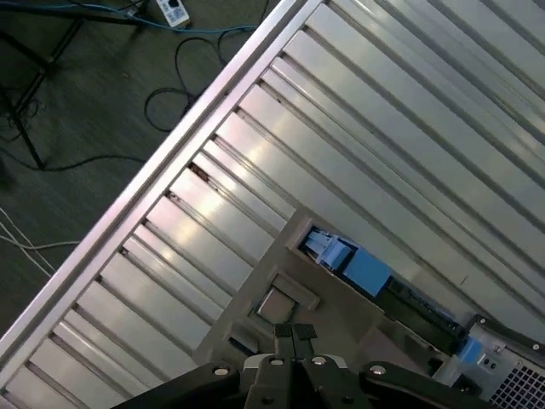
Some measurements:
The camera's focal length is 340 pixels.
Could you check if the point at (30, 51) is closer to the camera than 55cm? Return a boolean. false
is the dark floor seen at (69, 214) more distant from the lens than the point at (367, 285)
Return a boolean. true
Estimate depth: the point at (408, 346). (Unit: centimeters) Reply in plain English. Approximately 37.2cm.
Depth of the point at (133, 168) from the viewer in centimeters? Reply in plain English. Somewhere near 119.8cm.
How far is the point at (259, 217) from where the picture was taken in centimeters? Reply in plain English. It's 37.5cm away.
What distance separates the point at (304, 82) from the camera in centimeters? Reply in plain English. Around 37.8cm.
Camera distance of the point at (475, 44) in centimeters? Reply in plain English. The depth is 38.6cm.
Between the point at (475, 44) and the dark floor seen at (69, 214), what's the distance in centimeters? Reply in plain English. Roughly 126.3cm.
